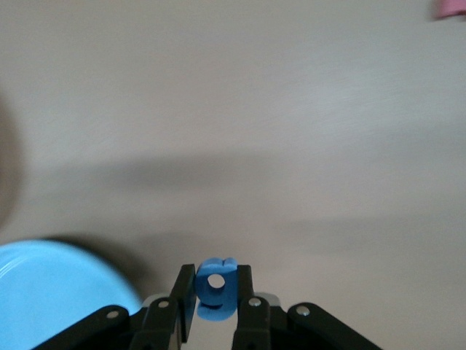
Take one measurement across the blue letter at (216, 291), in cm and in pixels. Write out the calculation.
Actual size ≈ 3.3 cm
Edge pixels: (216, 258), (216, 321)
Size in pixels = 321 − 258 = 63 px
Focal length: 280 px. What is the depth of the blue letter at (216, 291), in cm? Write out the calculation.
Depth = focal length × actual size ÷ size in pixels = 280 × 3.3 ÷ 63 = 14.7 cm
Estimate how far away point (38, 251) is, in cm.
25.9
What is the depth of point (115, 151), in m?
0.254
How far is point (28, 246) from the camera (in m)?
0.257
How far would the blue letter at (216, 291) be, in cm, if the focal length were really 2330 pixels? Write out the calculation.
Depth = focal length × actual size ÷ size in pixels = 2330 × 3.3 ÷ 63 = 122.0 cm
